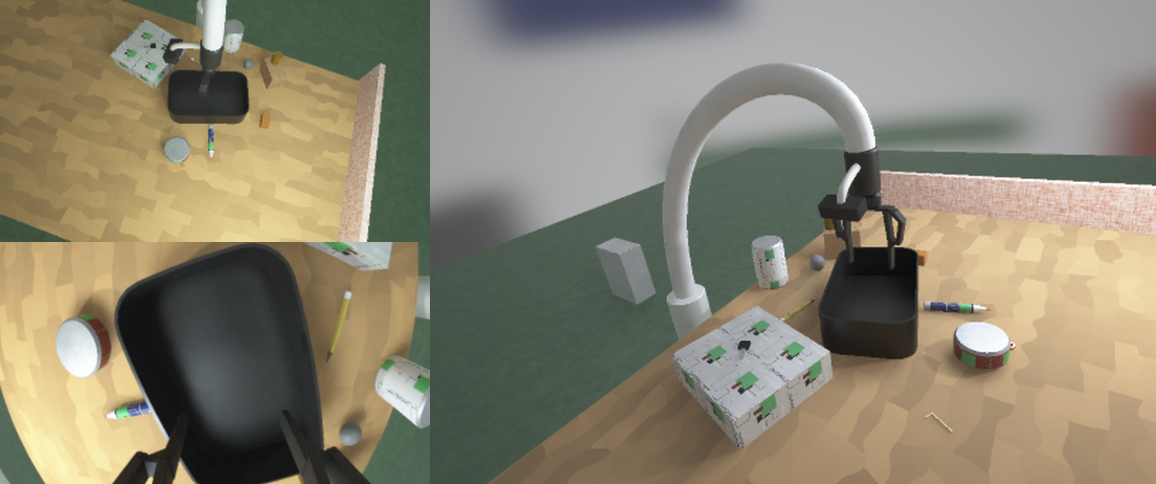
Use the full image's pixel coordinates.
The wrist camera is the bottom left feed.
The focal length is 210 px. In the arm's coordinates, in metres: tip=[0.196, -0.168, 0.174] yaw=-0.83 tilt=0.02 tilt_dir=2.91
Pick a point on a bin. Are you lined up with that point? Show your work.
Bin: at (225, 363)
Spot straight below the gripper: (231, 372)
Gap right in the picture ≈ -0.009 m
Gap up in the picture ≈ 0.012 m
Picture right, in the arm's axes = (cos(yaw), sin(yaw)) = (cos(-0.83), sin(-0.83)) = (0.675, -0.738)
Picture up, in the arm's axes = (-sin(yaw), cos(yaw)) = (0.738, 0.675)
Move = gap right · picture right + gap up · picture up = -0.009 · (0.675, -0.738) + 0.012 · (0.738, 0.675) = (0.003, 0.015) m
Goal = tip + move = (0.196, -0.168) + (0.003, 0.015) = (0.199, -0.153) m
Distance to move = √(0.003² + 0.015²) = 0.015 m
Lined up (within 0.02 m)? 0.015 < 0.02, so yes
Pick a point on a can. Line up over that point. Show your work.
Can: at (83, 345)
Spot straight below the gripper: (231, 372)
Gap right in the picture ≈ -0.191 m
Gap up in the picture ≈ 0.042 m
Picture right, in the arm's axes = (cos(yaw), sin(yaw)) = (cos(-0.83), sin(-0.83)) = (0.675, -0.738)
Picture up, in the arm's axes = (-sin(yaw), cos(yaw)) = (0.738, 0.675)
Move = gap right · picture right + gap up · picture up = -0.191 · (0.675, -0.738) + 0.042 · (0.738, 0.675) = (-0.098, 0.169) m
Goal = tip + move = (0.196, -0.168) + (-0.098, 0.169) = (0.098, 0.001) m
Distance to move = √((-0.098)² + 0.169²) = 0.195 m
Lined up before moving (within 0.02 m)? 0.195 ≥ 0.02, so no
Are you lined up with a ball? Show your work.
Ball: at (350, 432)
Spot straight below the gripper: (231, 372)
Gap right in the picture ≈ 0.185 m
Gap up in the picture ≈ -0.093 m
Picture right, in the arm's axes = (cos(yaw), sin(yaw)) = (cos(-0.83), sin(-0.83)) = (0.675, -0.738)
Picture up, in the arm's axes = (-sin(yaw), cos(yaw)) = (0.738, 0.675)
Move = gap right · picture right + gap up · picture up = 0.185 · (0.675, -0.738) + (-0.093) · (0.738, 0.675) = (0.056, -0.199) m
Goal = tip + move = (0.196, -0.168) + (0.056, -0.199) = (0.252, -0.367) m
Distance to move = √(0.056² + (-0.199)²) = 0.207 m
Lined up (within 0.02 m)? 0.207 ≥ 0.02, so no
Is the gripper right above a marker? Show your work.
Marker: at (129, 411)
Spot straight below the gripper: (231, 372)
Gap right in the picture ≈ -0.145 m
Gap up in the picture ≈ -0.060 m
Picture right, in the arm's axes = (cos(yaw), sin(yaw)) = (cos(-0.83), sin(-0.83)) = (0.675, -0.738)
Picture up, in the arm's axes = (-sin(yaw), cos(yaw)) = (0.738, 0.675)
Move = gap right · picture right + gap up · picture up = -0.145 · (0.675, -0.738) + (-0.060) · (0.738, 0.675) = (-0.142, 0.067) m
Goal = tip + move = (0.196, -0.168) + (-0.142, 0.067) = (0.054, -0.101) m
Distance to move = √((-0.142)² + 0.067²) = 0.157 m
Lined up (within 0.02 m)? 0.157 ≥ 0.02, so no
